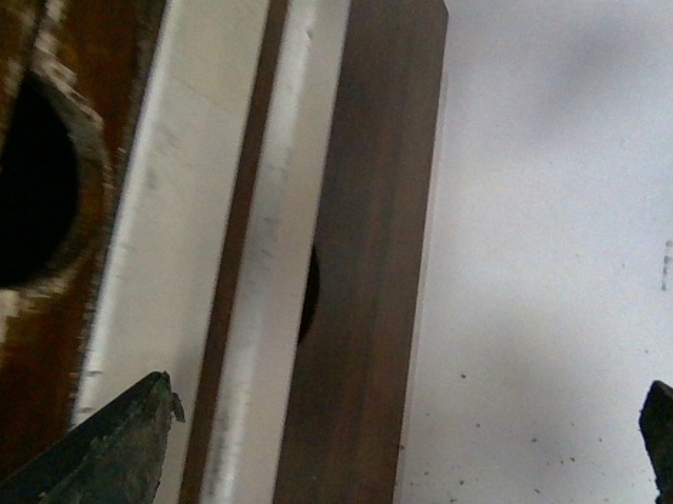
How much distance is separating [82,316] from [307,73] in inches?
2.72

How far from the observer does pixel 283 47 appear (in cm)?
12.7

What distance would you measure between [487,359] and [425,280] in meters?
0.049

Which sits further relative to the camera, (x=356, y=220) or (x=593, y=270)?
(x=593, y=270)

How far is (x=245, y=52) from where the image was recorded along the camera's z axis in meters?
0.143

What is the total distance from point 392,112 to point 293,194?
0.133 m

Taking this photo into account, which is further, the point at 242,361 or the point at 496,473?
the point at 496,473

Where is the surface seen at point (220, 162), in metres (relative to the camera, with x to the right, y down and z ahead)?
(-0.027, -0.021, 0.135)

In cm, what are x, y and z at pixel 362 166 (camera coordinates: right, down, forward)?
(1.0, -3.2, 21.5)

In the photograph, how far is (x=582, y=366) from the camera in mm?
230

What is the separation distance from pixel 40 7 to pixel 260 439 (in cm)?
9.2

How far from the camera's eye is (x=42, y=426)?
0.108 m

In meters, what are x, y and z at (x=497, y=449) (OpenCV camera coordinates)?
(0.069, 0.084, 0.236)

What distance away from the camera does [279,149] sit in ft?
0.397

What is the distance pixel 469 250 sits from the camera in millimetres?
268

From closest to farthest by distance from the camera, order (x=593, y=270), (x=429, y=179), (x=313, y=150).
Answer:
(x=313, y=150) < (x=593, y=270) < (x=429, y=179)

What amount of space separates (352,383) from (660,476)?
130mm

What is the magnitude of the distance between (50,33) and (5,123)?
0.067ft

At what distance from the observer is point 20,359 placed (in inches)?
4.15

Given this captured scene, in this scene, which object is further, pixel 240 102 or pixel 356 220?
pixel 356 220

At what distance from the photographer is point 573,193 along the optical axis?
25.2 cm

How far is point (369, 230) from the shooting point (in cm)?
22.1

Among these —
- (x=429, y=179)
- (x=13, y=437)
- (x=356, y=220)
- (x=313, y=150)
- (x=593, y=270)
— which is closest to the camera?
(x=13, y=437)
